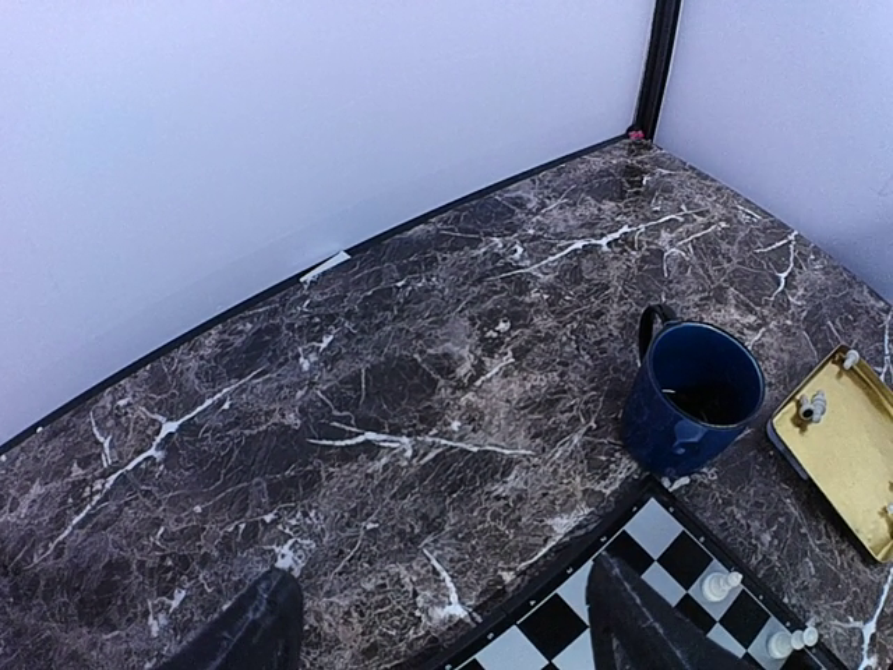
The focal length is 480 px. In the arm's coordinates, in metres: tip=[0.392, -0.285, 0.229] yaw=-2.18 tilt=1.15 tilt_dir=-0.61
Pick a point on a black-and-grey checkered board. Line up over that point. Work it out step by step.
Black-and-grey checkered board: at (544, 631)
Spot straight below the gripper: (449, 655)
Error right in the image ≈ 0.058 m
Error up in the image ≈ 0.011 m
Image right, in the arm's axes = (cos(yaw), sin(yaw)) = (cos(-2.18), sin(-2.18)) = (-0.572, -0.820)
Image up, in the arm's axes = (-sin(yaw), cos(yaw)) = (0.820, -0.572)
Move = error right × image right + error up × image up = 0.058 × (-0.572, -0.820) + 0.011 × (0.820, -0.572) = (-0.024, -0.054) m
New position = tip + move = (0.392, -0.285) + (-0.024, -0.054) = (0.368, -0.339) m
Length of the move = √((-0.024)² + (-0.054)²) = 0.059 m
Already lined up (within 0.02 m)? 0.059 ≥ 0.02, so no
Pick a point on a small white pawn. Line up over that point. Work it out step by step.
Small white pawn: at (717, 585)
Spot straight below the gripper: (449, 655)
Error right in the image ≈ 0.173 m
Error up in the image ≈ 0.021 m
Image right, in the arm's axes = (cos(yaw), sin(yaw)) = (cos(-2.18), sin(-2.18)) = (-0.572, -0.820)
Image up, in the arm's axes = (-sin(yaw), cos(yaw)) = (0.820, -0.572)
Move = error right × image right + error up × image up = 0.173 × (-0.572, -0.820) + 0.021 × (0.820, -0.572) = (-0.082, -0.154) m
New position = tip + move = (0.392, -0.285) + (-0.082, -0.154) = (0.310, -0.439) m
Length of the move = √((-0.082)² + (-0.154)²) = 0.174 m
Already lined up (within 0.02 m)? 0.174 ≥ 0.02, so no
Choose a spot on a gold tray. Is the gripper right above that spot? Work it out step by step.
Gold tray: at (844, 452)
Spot straight below the gripper: (449, 655)
Error right in the image ≈ 0.359 m
Error up in the image ≈ 0.107 m
Image right, in the arm's axes = (cos(yaw), sin(yaw)) = (cos(-2.18), sin(-2.18)) = (-0.572, -0.820)
Image up, in the arm's axes = (-sin(yaw), cos(yaw)) = (0.820, -0.572)
Move = error right × image right + error up × image up = 0.359 × (-0.572, -0.820) + 0.107 × (0.820, -0.572) = (-0.118, -0.356) m
New position = tip + move = (0.392, -0.285) + (-0.118, -0.356) = (0.274, -0.641) m
Length of the move = √((-0.118)² + (-0.356)²) = 0.375 m
Lined up (within 0.02 m)? 0.375 ≥ 0.02, so no
